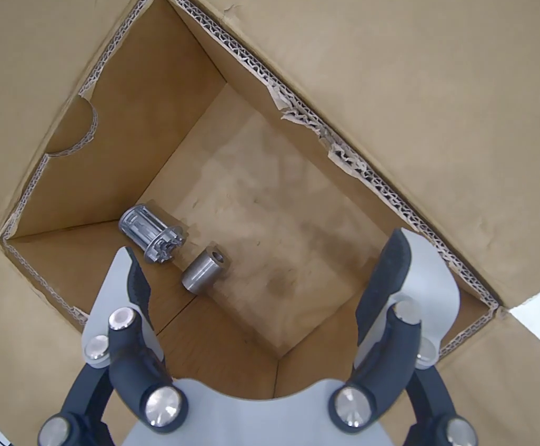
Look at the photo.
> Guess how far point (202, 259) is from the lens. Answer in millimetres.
312 millimetres
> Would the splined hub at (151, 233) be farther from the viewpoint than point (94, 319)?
Yes
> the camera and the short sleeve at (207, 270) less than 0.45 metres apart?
Yes
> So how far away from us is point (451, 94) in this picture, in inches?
4.9 inches
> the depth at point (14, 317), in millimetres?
207 millimetres
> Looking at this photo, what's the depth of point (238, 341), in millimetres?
319 millimetres
